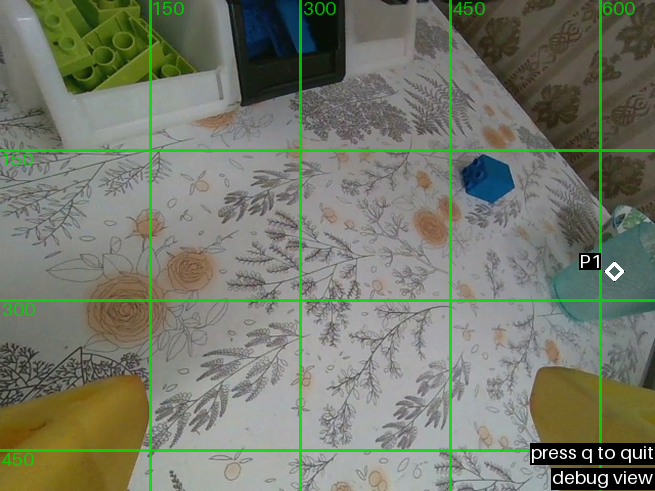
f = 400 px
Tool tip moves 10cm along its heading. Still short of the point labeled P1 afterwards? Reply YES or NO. YES
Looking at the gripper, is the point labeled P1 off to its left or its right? Pretty sure it's right.
